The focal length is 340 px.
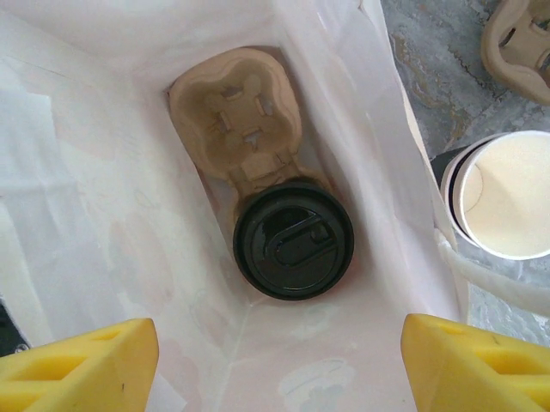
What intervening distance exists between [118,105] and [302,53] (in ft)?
0.386

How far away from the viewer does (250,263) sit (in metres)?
0.239

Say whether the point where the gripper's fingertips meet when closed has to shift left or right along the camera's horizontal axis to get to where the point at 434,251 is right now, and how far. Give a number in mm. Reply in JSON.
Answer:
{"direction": "right", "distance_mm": 52}

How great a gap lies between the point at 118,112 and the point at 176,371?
15.3cm

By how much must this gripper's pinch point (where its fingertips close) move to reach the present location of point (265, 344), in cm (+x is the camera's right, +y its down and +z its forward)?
(-0.9, 6.0, 13.8)

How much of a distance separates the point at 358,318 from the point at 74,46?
0.744 feet

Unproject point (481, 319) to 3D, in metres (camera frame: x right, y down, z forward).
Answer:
(0.227, 0.125, 0.367)

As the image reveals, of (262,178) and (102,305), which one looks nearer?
(102,305)

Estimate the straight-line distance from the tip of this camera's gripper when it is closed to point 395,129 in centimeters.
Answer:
7.3

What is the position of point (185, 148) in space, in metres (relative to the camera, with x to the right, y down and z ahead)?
(-0.081, -0.052, 0.298)

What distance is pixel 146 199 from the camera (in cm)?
20.5

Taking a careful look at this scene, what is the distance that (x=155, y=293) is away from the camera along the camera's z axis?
18.1cm

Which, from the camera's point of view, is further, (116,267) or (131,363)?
(116,267)

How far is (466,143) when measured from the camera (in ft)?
1.130

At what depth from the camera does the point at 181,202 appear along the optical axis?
0.254 m

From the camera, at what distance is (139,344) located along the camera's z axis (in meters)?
0.083

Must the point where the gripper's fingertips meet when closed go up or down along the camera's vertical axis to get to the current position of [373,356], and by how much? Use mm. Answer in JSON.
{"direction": "down", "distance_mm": 42}

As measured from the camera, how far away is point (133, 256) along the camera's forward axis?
174 mm

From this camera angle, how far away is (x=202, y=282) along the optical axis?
23.9cm

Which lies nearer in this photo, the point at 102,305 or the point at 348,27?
the point at 348,27

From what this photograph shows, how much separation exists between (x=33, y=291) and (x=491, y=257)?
1.312ft

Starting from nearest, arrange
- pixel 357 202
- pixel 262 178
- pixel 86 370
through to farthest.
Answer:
pixel 86 370 < pixel 357 202 < pixel 262 178

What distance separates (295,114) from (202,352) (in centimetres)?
19.8

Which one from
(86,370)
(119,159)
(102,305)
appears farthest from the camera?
(119,159)

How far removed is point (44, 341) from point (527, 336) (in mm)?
449

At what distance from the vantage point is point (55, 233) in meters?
0.128

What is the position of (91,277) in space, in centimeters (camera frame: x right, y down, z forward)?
(-7.7, 3.0, 13.9)
